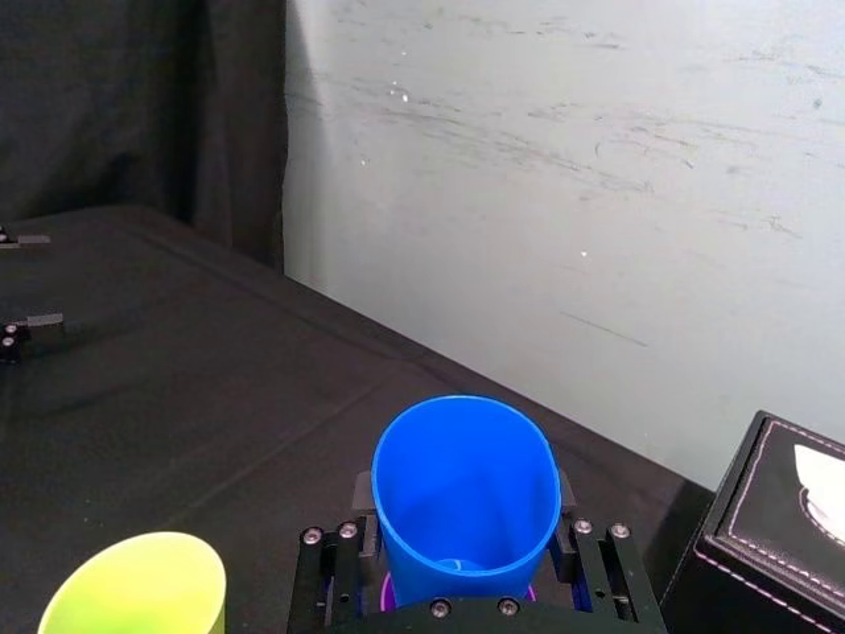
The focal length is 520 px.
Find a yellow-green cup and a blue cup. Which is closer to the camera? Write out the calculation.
Yellow-green cup: pixel (156, 581), depth: about 22.8 cm
Blue cup: pixel (465, 469), depth: about 18.4 cm
Comparison: 18.4 < 22.8
Closer: blue cup
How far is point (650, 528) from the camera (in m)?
0.349
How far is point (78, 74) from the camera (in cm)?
65.7
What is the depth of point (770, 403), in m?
0.572
